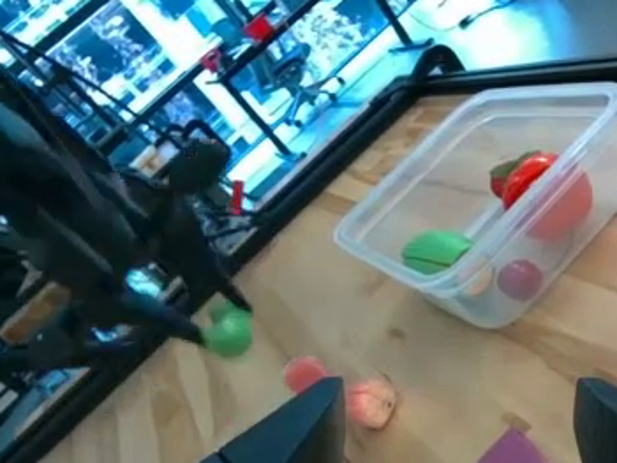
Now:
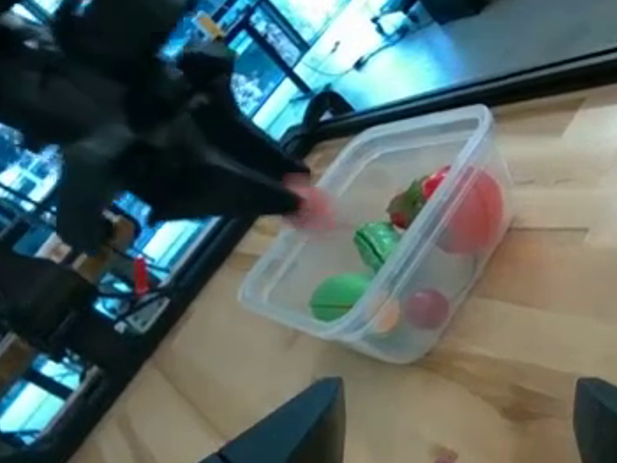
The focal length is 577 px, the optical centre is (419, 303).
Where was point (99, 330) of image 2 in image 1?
[185, 245]
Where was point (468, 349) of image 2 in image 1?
[555, 326]
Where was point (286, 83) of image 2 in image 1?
[388, 31]
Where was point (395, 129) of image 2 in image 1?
[514, 95]
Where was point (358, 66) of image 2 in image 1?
[464, 24]
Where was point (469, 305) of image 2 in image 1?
[563, 283]
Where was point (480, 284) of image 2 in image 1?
[576, 265]
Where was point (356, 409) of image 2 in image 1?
[432, 365]
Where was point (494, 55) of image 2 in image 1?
[607, 32]
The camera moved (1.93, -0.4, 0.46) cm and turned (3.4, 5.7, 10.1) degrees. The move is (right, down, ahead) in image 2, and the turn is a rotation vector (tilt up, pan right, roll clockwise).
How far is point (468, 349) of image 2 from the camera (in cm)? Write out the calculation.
Same point in image 1: (555, 326)
Lens distortion: small
Corrected for the turn = (555, 326) rotated by (-3.4, -5.7, -10.1) degrees = (501, 341)
Parallax in x = 501 − 468 = 33 px
Pixels from centre = 501 − 419 = 82 px
Depth = (focal length × move right − pixels from centre × move ahead) / parallax = (577 × 1.93 − 82 × 0.46) / 33 = (1113.61 − 37.72) / 33 = 1075.89 / 33 = 32.6 cm
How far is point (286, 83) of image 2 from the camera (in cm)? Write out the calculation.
Same point in image 1: (388, 31)
Lens distortion: small
Corrected for the turn = (388, 31) rotated by (-3.4, -5.7, -10.1) degrees = (288, 83)
Parallax in x = 288 − 286 = 2 px, too small to triangulate
Estimated depth ≈ 385.2 cm
